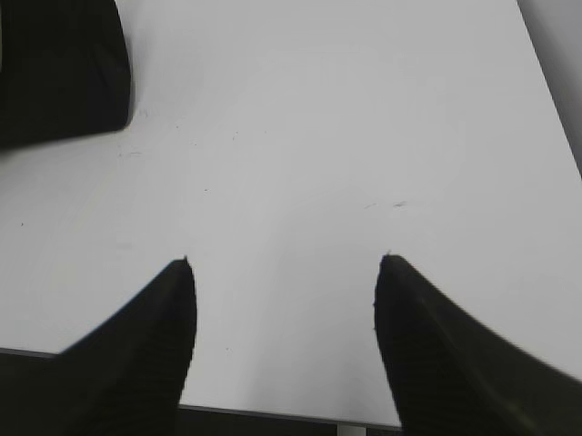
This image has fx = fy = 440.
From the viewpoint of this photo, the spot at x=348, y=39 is 53.9 centimetres away.
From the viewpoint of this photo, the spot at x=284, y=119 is 45.9 centimetres away.
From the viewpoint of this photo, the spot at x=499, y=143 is 45.4 centimetres away.
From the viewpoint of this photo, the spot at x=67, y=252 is 36.2 centimetres away.
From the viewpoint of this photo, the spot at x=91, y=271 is 35.4 centimetres away.
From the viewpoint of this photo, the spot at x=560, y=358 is 33.3 centimetres away.
